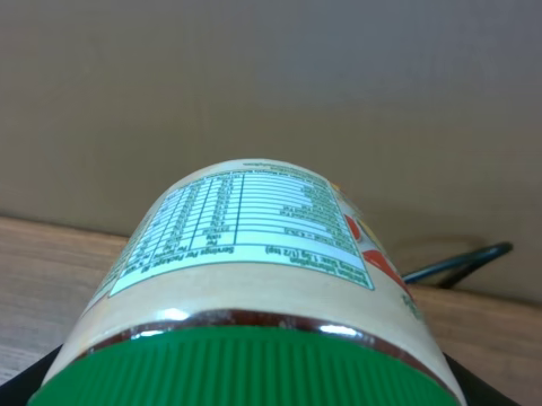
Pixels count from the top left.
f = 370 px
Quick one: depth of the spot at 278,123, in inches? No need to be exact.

Approx. 7 in.

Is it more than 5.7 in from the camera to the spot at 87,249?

Yes.

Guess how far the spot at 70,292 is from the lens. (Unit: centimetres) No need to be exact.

Approx. 26 cm.

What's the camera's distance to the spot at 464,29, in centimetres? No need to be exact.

Approx. 13 cm.

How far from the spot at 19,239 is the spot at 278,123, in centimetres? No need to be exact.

Approx. 25 cm.

